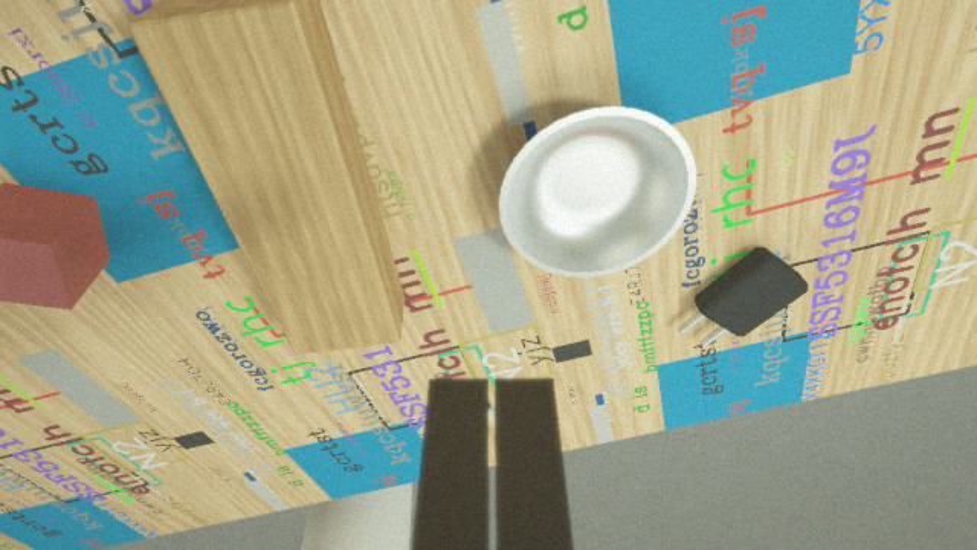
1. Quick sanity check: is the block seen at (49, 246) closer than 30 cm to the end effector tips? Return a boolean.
True
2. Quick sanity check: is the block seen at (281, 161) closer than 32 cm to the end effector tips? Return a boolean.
True
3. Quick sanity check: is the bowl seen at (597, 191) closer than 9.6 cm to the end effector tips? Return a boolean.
False
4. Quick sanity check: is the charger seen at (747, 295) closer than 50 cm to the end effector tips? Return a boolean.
True
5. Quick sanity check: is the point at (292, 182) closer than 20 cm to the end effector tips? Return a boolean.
True
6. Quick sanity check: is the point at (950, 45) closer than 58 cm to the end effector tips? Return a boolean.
True
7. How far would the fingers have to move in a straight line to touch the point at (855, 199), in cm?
24.0 cm.
